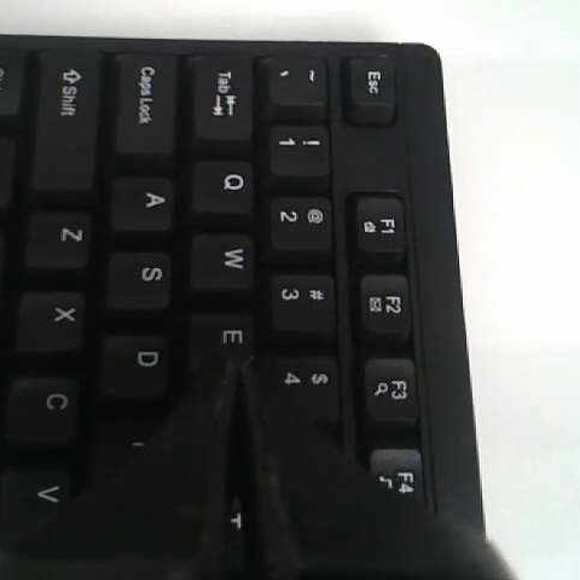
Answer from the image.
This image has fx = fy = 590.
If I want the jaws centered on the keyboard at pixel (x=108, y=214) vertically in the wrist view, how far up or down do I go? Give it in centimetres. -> Up: 3.6 centimetres
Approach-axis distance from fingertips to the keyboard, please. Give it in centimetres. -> 3.5 centimetres
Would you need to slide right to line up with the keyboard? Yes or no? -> No
